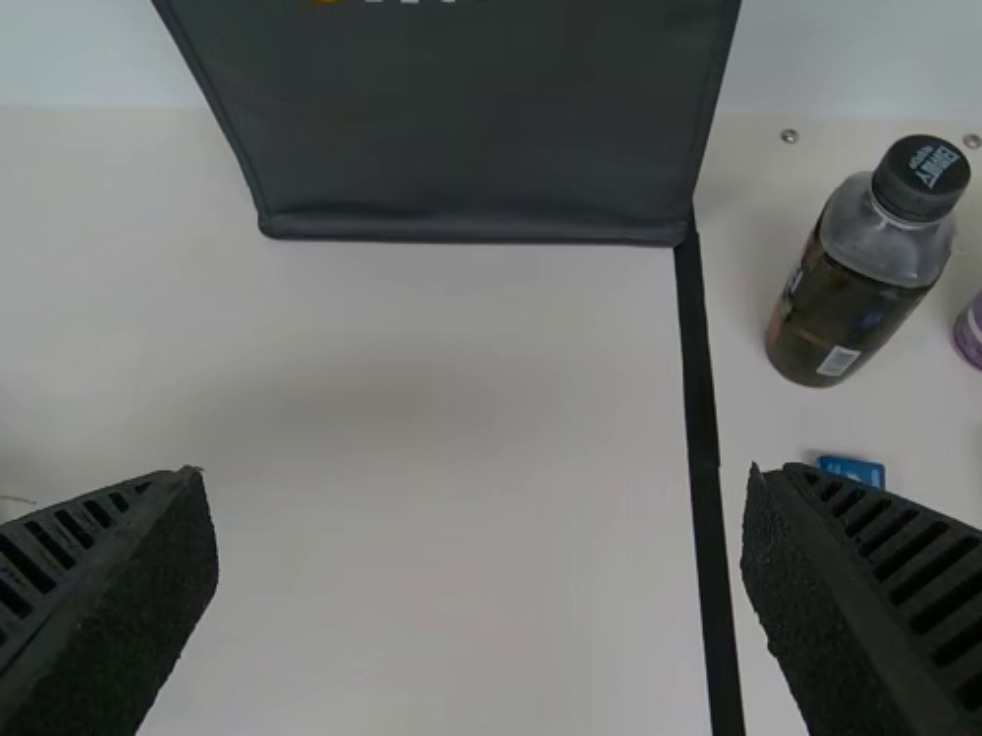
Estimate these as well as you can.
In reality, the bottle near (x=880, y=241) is 0.07 meters wide.
